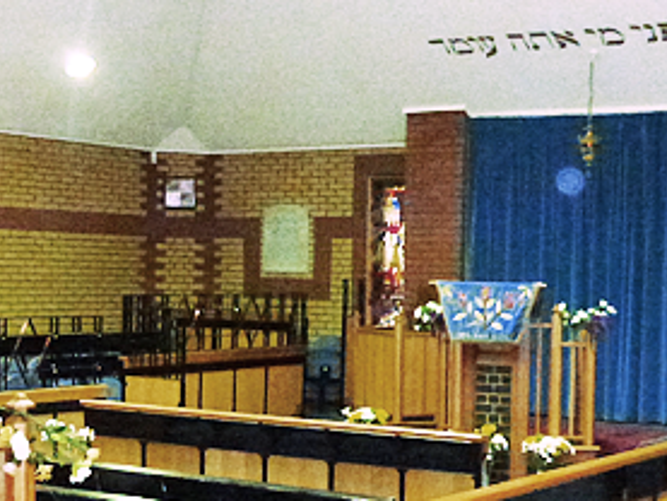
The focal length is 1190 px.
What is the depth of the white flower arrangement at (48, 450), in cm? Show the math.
Opposite edges: (11, 450), (98, 450)
Actual size ≈ 26.3 cm
Size in pixels = 98 − 11 = 87 px
Depth = focal length × actual size ÷ size in pixels = 1190 × 26.3 ÷ 87 = 359.7 cm
